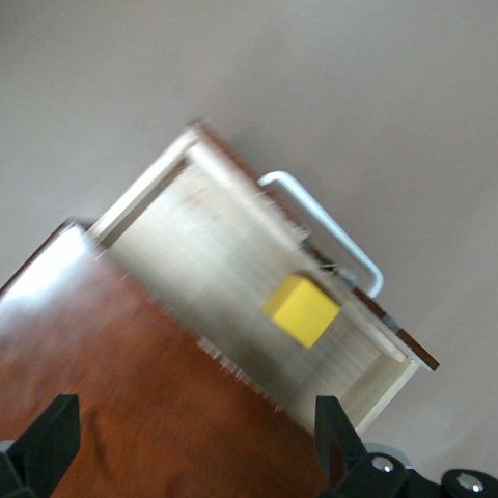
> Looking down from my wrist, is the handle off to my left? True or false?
false
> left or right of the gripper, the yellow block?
right
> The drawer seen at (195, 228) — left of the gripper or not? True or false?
true
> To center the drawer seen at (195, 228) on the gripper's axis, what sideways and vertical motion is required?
left by 1.8 cm, up by 6.5 cm
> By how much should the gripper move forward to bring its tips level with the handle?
24.6 cm
